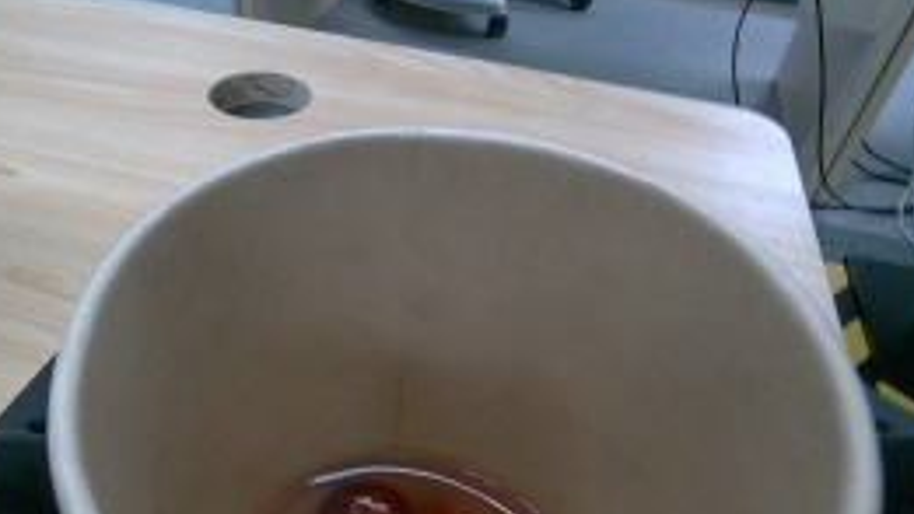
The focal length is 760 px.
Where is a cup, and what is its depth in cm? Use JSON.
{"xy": [411, 291], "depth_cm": 11.4}
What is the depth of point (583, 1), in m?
2.10
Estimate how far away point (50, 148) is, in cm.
32.2
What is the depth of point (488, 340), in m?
0.12
